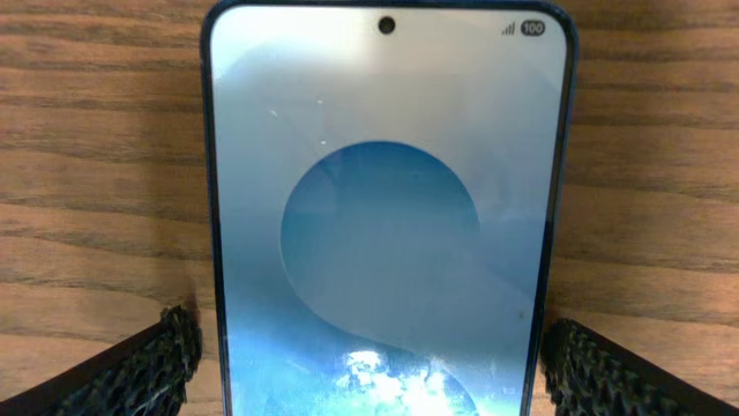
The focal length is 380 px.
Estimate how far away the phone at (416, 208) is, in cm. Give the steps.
True span: about 7.8 cm
Edges: (211, 208), (555, 208)
Apparent span = 555 - 211 = 344 px
Distance = focal length * true span / apparent span = 380 * 7.8 / 344 = 8.6 cm
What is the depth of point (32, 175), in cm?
8.8
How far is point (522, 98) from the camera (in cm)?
8.0
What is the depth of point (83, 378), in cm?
6.4
